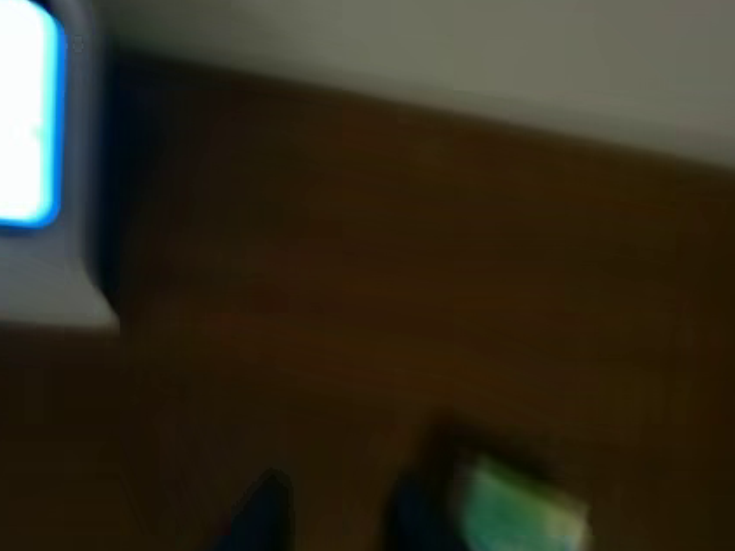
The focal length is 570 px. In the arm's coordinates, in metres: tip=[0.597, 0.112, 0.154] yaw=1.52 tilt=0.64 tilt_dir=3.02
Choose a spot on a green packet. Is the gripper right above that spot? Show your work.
Green packet: at (522, 520)
Going straight down, the gripper lands at: (318, 443)
Offset right in the image ~ 0.088 m
Offset up in the image ~ -0.031 m
Image right, in the arm's axes = (cos(yaw), sin(yaw)) = (cos(1.52), sin(1.52)) = (0.051, 0.999)
Image up, in the arm's axes = (-sin(yaw), cos(yaw)) = (-0.999, 0.051)
Move = offset right * image right + offset up * image up = 0.088 * (0.051, 0.999) + (-0.031) * (-0.999, 0.051) = (0.035, 0.086) m
Target = tip + move = (0.597, 0.112) + (0.035, 0.086) = (0.632, 0.198) m
Distance to move = sqrt(0.035**2 + 0.086**2) = 0.093 m
Lined up (within 0.02 m)? 0.093 >= 0.02, so no
